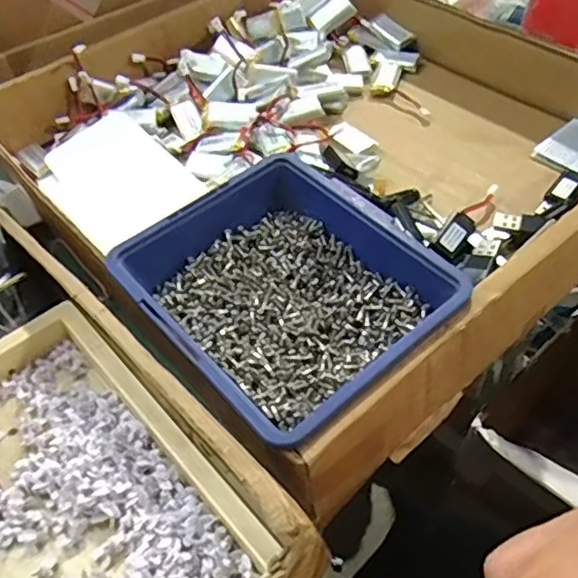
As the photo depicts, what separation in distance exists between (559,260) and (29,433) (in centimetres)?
28.3

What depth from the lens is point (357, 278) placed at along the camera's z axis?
32.0 cm

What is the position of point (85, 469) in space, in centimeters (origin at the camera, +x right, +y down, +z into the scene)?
(-9.3, 8.2, 27.7)

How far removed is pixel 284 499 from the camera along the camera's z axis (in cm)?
22.8

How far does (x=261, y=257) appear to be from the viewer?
0.335m

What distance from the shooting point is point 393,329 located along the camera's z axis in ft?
0.968

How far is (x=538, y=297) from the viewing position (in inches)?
12.52

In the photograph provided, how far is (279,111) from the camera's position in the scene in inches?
17.88

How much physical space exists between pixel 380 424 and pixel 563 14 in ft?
1.257

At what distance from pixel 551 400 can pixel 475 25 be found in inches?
25.88

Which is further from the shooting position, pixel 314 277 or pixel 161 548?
pixel 314 277

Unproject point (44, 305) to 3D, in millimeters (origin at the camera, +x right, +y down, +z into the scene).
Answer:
(-139, 9, 347)

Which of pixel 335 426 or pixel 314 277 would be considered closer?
pixel 335 426

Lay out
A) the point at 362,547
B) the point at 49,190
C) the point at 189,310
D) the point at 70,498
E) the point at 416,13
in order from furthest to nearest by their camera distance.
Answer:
the point at 362,547 > the point at 416,13 > the point at 49,190 > the point at 189,310 > the point at 70,498

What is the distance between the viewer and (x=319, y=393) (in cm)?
27.8

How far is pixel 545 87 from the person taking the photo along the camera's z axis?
455 mm

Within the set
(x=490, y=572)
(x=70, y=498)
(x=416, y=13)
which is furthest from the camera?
(x=416, y=13)

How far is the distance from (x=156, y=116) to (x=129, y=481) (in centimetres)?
29.3

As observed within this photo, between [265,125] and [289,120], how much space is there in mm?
20

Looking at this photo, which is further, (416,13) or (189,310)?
(416,13)

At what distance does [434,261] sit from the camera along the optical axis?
0.291 metres

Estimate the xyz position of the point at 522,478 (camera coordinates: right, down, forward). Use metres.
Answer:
(0.260, 0.210, 0.678)

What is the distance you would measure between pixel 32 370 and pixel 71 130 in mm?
222
